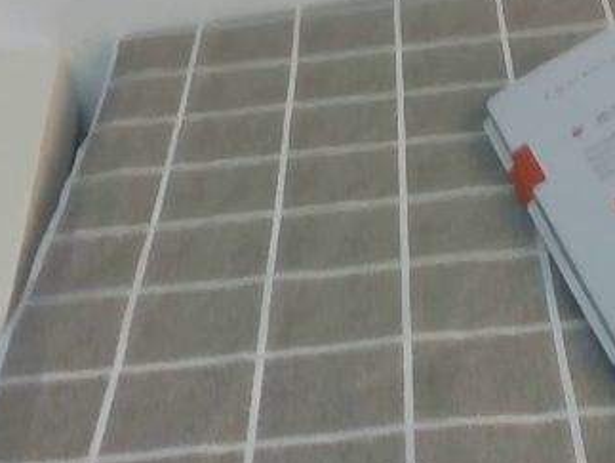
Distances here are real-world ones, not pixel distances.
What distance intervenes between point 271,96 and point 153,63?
0.075 m

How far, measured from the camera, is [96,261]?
1.470ft

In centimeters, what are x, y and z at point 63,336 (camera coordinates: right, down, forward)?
(-8.6, 3.7, 41.5)

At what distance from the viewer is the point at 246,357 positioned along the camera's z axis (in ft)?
1.276

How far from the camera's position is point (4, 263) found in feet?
1.499

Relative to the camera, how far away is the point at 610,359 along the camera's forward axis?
35.6cm

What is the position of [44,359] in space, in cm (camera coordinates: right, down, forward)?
(-9.1, 4.5, 40.7)

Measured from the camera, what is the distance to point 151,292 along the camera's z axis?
0.426 m

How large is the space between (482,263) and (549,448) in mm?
91

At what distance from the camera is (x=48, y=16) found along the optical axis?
594 millimetres

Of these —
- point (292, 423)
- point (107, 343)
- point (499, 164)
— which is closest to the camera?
point (292, 423)

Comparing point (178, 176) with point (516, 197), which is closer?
point (516, 197)

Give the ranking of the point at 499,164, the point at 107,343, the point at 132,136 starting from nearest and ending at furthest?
the point at 107,343 < the point at 499,164 < the point at 132,136

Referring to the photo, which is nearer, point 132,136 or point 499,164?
point 499,164

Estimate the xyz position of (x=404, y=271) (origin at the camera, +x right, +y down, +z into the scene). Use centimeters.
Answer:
(3.5, 1.4, 41.0)

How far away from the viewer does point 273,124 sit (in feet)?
1.673

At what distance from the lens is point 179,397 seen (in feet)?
1.242

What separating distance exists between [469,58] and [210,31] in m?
0.141

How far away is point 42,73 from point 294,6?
0.422ft

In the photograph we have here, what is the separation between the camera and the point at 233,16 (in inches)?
23.56

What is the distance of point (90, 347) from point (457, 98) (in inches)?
7.74

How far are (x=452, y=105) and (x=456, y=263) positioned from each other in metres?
0.110

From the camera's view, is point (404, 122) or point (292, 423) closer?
point (292, 423)
